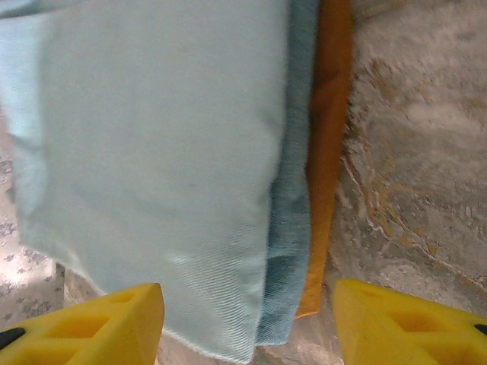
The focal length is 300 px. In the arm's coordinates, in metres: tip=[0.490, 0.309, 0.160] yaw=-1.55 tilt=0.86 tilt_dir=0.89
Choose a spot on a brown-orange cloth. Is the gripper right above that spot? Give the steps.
Brown-orange cloth: at (333, 41)
Going straight down, the gripper lands at: (383, 245)
Gap right in the image ≈ -0.017 m
Gap up in the image ≈ 0.135 m
Image right, in the arm's axes = (cos(yaw), sin(yaw)) = (cos(-1.55), sin(-1.55)) = (0.021, -1.000)
Image up, in the arm's axes = (-sin(yaw), cos(yaw)) = (1.000, 0.021)
Move = gap right · image right + gap up · image up = -0.017 · (0.021, -1.000) + 0.135 · (1.000, 0.021) = (0.135, 0.020) m
Goal = tip + move = (0.490, 0.309) + (0.135, 0.020) = (0.625, 0.329) m
Distance to move = √(0.135² + 0.020²) = 0.136 m
Lined up (within 0.02 m)? 0.136 ≥ 0.02, so no
